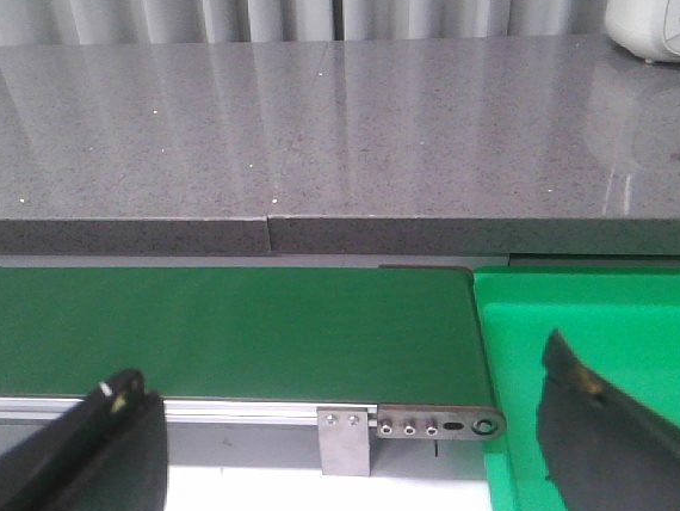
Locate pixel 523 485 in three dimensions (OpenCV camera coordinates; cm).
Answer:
(12.6, 15.8, 41.1)

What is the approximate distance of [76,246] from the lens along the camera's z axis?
0.564m

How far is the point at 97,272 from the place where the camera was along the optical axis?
20.09 inches

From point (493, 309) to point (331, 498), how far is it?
243 millimetres

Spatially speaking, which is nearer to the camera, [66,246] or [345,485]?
[345,485]

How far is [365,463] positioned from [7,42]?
111.7cm

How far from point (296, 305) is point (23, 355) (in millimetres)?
203

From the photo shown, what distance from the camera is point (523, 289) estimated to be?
1.824 feet

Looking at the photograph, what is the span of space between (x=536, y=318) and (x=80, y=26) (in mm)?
987

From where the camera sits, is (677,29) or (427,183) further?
(677,29)

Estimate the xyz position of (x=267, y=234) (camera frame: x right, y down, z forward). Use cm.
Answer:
(-6.7, -1.9, 54.4)

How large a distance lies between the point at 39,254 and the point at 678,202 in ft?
1.953

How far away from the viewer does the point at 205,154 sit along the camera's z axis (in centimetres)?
66.2

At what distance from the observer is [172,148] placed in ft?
2.228

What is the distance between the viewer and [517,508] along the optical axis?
1.208 ft

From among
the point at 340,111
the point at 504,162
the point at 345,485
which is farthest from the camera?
the point at 340,111

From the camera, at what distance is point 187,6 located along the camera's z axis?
1092mm

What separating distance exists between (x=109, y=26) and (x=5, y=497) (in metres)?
1.209

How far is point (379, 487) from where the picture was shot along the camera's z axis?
0.413m

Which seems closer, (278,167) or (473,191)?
(473,191)

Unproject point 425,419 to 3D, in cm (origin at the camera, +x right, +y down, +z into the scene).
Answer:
(5.4, 10.4, 37.8)

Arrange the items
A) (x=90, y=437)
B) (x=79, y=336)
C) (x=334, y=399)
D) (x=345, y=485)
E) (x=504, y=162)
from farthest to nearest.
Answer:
(x=504, y=162), (x=79, y=336), (x=345, y=485), (x=334, y=399), (x=90, y=437)

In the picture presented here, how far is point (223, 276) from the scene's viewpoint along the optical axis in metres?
0.500
